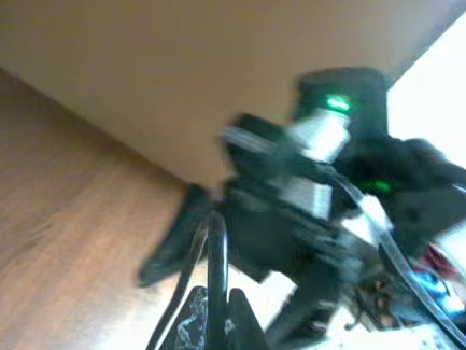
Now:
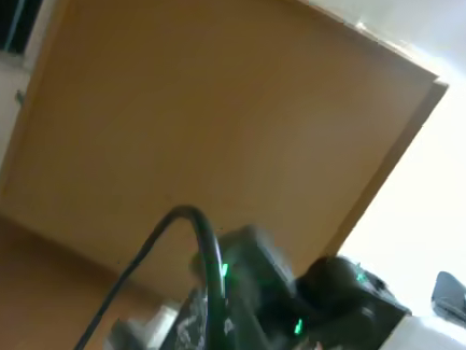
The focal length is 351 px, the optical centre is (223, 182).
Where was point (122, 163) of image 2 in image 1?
[125, 14]
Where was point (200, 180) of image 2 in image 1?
[211, 46]
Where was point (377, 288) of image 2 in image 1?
moved
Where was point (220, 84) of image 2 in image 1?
out of view
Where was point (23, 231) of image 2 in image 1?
[13, 80]
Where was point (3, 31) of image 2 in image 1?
out of view
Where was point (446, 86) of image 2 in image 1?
out of view
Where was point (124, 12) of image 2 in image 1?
out of view
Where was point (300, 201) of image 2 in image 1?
hidden
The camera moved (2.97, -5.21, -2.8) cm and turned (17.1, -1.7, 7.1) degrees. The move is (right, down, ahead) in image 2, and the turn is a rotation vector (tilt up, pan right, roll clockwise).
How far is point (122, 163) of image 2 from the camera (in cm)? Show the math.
Match in image 1: (125, 14)
Lens distortion: small
With the camera's turn undone = (125, 14) rotated by (-17.1, 1.7, -7.1) degrees = (132, 141)
Disparity in y = 141 - 163 = -22 px
Pixels from centre = 141 - 182 = -41 px
Depth = (focal length · move down - pixels from centre · move ahead) / disparity = (351 · (-5.21) - (-41) · (-2.8)) / (-22) = (-1828.71 - 114.8) / (-22) = -1943.51 / (-22) = 88.3 cm
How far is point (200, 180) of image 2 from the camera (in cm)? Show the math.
Match in image 1: (211, 46)
Lens distortion: small
With the camera's turn undone = (211, 46) rotated by (-17.1, 1.7, -7.1) degrees = (213, 158)
Disparity in y = 158 - 180 = -22 px
Pixels from centre = 158 - 182 = -24 px
Depth = (focal length · move down - pixels from centre · move ahead) / disparity = (351 · (-5.21) - (-24) · (-2.8)) / (-22) = (-1828.71 - 67.2) / (-22) = -1895.91 / (-22) = 86.2 cm
